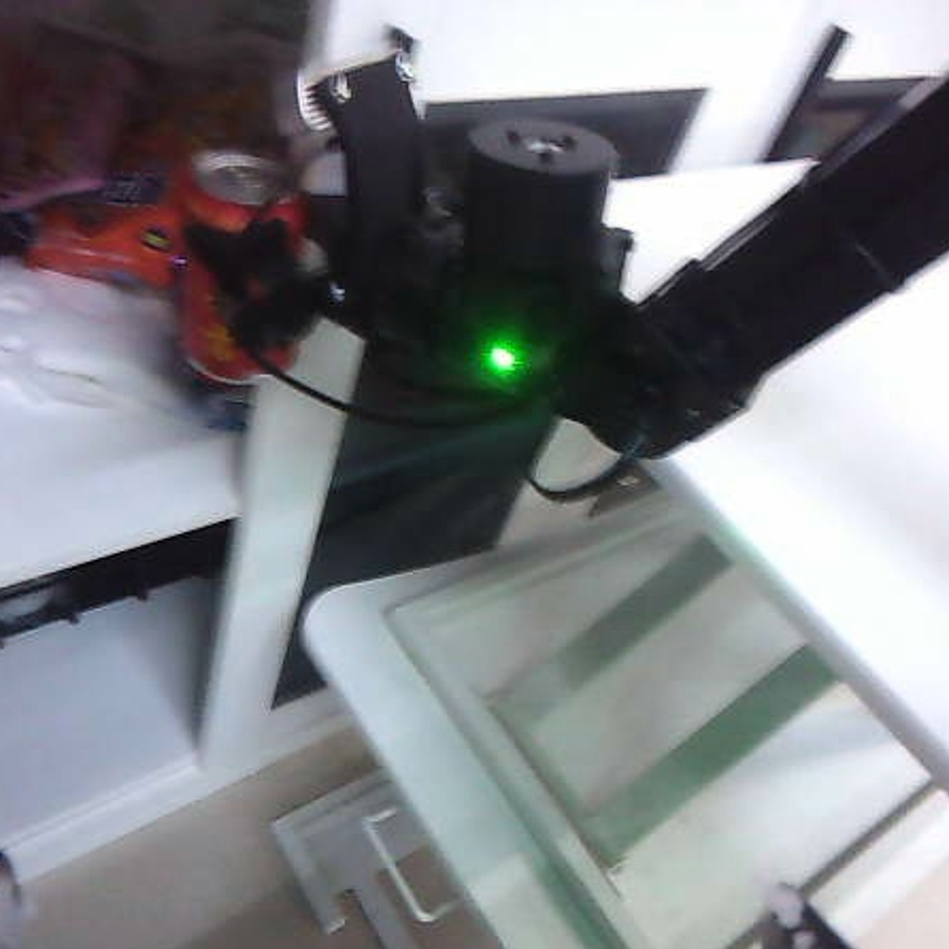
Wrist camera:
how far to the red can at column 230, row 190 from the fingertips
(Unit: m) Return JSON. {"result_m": 0.449}
